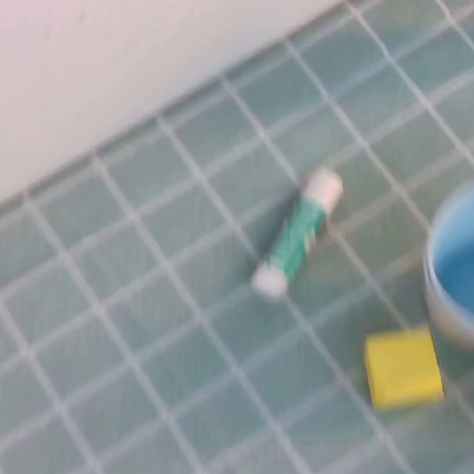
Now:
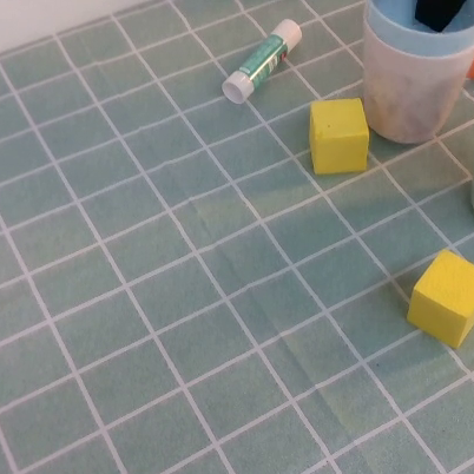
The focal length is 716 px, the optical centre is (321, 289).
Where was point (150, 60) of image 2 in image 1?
[154, 228]
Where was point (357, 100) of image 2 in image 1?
[424, 333]
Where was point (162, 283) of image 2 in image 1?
out of view
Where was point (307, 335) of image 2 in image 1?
out of view
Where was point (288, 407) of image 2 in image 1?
out of view
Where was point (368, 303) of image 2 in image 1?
out of view
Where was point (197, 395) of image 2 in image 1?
out of view
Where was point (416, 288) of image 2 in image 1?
out of view
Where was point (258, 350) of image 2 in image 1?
out of view
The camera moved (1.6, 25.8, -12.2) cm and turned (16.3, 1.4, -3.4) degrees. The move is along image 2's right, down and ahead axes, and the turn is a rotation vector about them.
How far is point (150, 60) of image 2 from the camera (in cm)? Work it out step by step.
Match in image 1: (154, 228)
Lens distortion: small
Corrected for the turn = (154, 228) rotated by (-16.3, -1.4, 3.4) degrees = (131, 423)
Parallax in y = 423 - 60 = 363 px
Pixels from centre = 423 - 289 = 134 px
Depth = (focal length * move down - pixels from centre * move ahead) / parallax = (716 * 25.8 - 134 * (-12.2)) / 363 = (18472.8 - (-1634.8)) / 363 = 20107.6 / 363 = 55.4 cm
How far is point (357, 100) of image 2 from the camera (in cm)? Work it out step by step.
Match in image 1: (424, 333)
Lens distortion: small
Corrected for the turn = (424, 333) rotated by (-16.3, -1.4, 3.4) degrees = (403, 552)
Parallax in y = 552 - 100 = 452 px
Pixels from centre = 552 - 289 = 263 px
Depth = (focal length * move down - pixels from centre * move ahead) / parallax = (716 * 25.8 - 263 * (-12.2)) / 452 = (18472.8 - (-3208.6)) / 452 = 21681.4 / 452 = 48.0 cm
